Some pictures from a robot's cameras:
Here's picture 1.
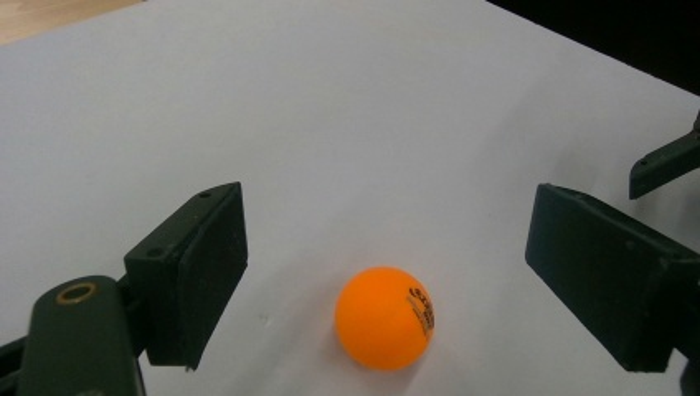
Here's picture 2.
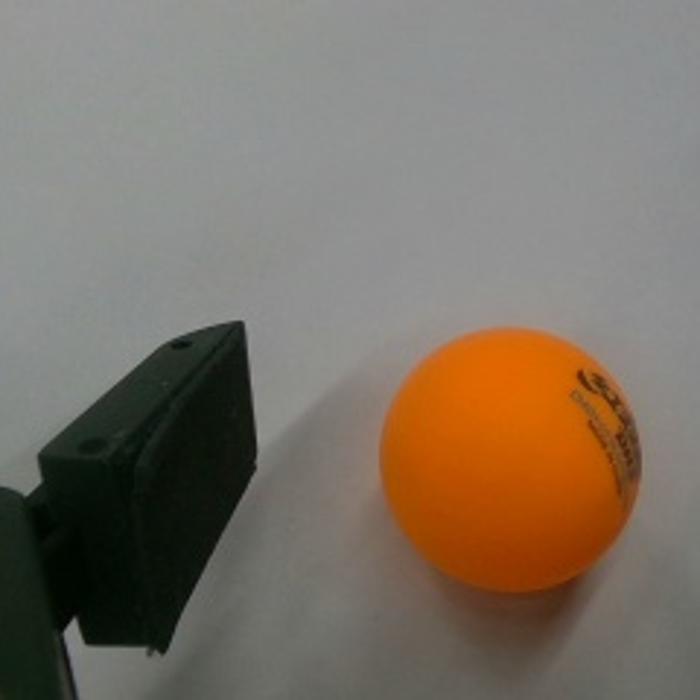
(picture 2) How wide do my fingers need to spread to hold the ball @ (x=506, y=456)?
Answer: Approximately 1.5 inches.
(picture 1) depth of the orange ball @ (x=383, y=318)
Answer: Its depth is about 5.2 inches.
